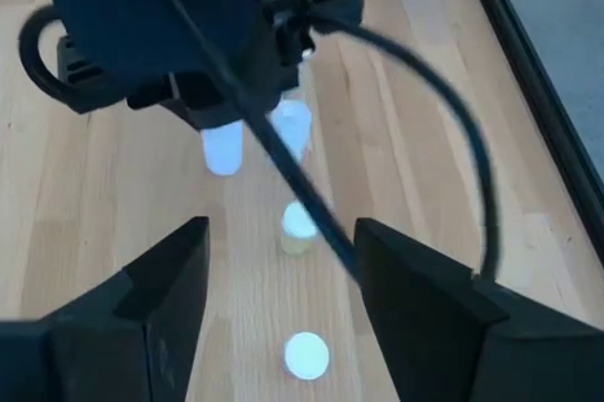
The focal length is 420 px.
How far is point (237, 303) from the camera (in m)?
0.32
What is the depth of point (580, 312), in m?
0.36
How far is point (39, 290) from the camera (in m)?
0.37
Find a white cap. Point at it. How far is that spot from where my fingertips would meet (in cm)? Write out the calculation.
Where the fingertips would meet: at (282, 236), depth ≈ 10.9 cm
White cap: at (307, 349), depth ≈ 25.1 cm
Forward = object depth - fingertip depth = 25.1 - 10.9 = 14.2 cm
Right of the fingertips ≈ 2.9 cm
Down from the fingertips ≈ 9.2 cm
Straight-line distance = √(forward² + right² + down²) = √(14.2² + 2.9² + 9.2²) = 17.2 cm
